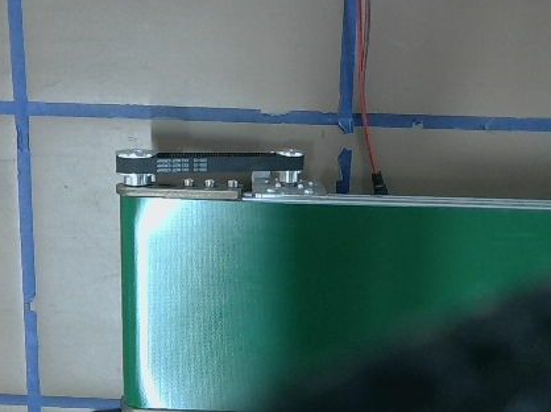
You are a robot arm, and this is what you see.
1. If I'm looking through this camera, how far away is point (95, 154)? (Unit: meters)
0.453 meters.
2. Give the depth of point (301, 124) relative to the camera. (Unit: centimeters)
45.0 centimeters.
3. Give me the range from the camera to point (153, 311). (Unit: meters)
0.403 meters.
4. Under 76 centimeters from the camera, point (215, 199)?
Yes.
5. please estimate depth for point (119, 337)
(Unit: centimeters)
48.5 centimeters.
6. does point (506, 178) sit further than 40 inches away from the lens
No.
